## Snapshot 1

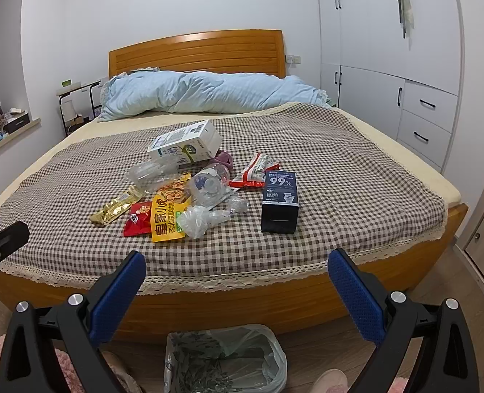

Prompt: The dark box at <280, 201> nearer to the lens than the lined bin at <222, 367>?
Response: Yes.

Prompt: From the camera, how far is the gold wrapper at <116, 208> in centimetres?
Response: 43.7

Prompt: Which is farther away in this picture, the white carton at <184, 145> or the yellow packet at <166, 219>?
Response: white carton

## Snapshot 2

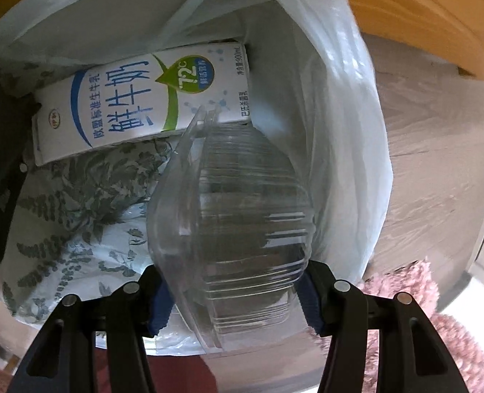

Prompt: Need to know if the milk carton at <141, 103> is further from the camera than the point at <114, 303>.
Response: Yes.

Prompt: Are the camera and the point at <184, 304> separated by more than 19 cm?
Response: No.

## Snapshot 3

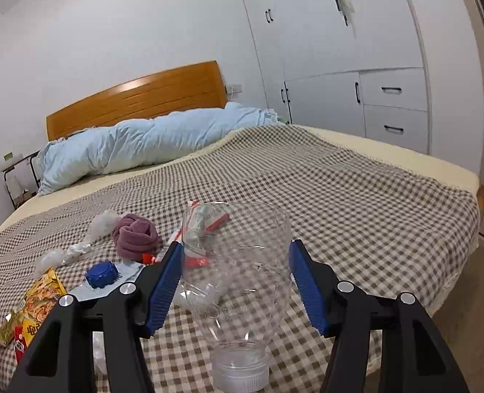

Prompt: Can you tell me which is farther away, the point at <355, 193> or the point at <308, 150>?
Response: point at <308, 150>

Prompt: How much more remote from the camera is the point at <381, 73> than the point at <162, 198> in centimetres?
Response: 29.7

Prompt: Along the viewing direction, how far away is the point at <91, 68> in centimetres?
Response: 147.9

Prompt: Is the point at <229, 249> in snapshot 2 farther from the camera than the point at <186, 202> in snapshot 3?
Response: No.

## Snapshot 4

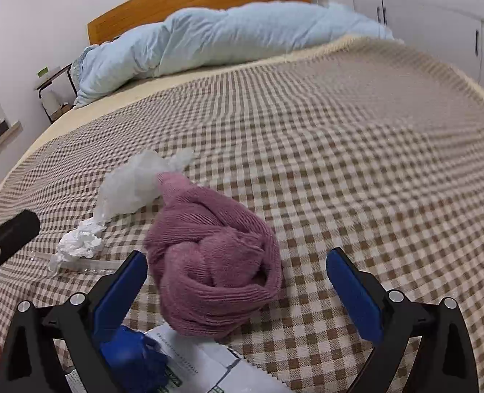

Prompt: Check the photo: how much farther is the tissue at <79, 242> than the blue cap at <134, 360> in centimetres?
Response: 7.6

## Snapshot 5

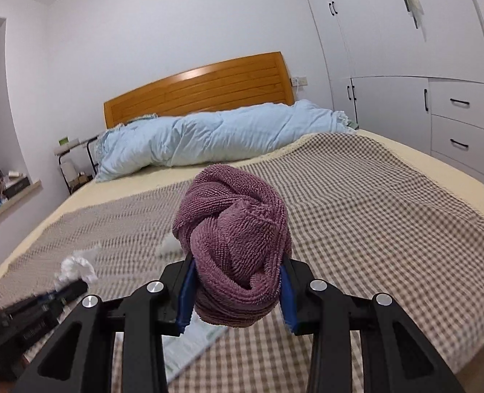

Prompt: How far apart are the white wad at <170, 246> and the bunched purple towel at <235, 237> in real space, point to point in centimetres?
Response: 37.4

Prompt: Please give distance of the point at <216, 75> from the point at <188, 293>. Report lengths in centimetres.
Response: 200.9

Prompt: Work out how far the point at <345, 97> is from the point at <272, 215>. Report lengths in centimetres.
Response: 203.9

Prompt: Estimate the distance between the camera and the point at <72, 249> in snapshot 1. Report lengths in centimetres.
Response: 33.4

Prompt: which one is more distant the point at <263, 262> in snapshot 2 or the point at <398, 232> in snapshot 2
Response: point at <398, 232> in snapshot 2

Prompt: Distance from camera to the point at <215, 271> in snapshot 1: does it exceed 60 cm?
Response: No.

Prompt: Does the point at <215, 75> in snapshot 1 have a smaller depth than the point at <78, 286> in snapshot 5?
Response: No.

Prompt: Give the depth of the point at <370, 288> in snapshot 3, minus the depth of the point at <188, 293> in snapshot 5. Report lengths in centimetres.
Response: 11.3

